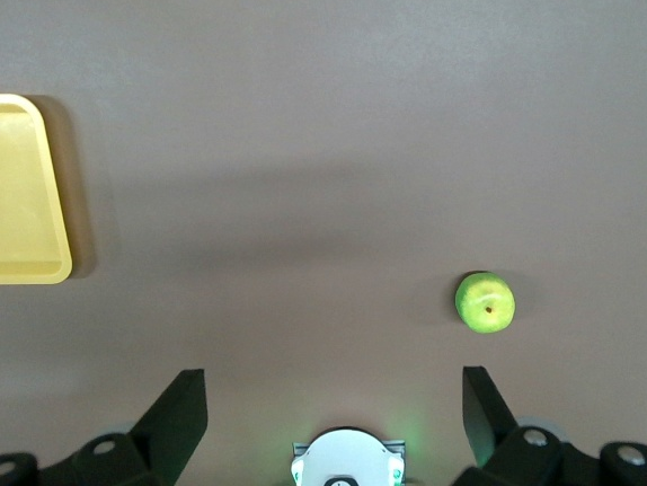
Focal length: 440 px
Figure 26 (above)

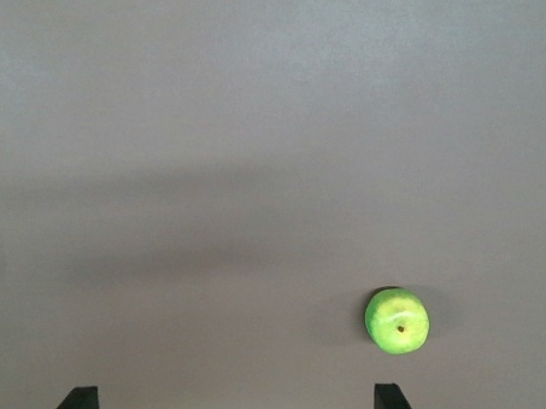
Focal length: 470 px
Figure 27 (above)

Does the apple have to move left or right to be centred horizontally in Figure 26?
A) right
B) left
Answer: B) left
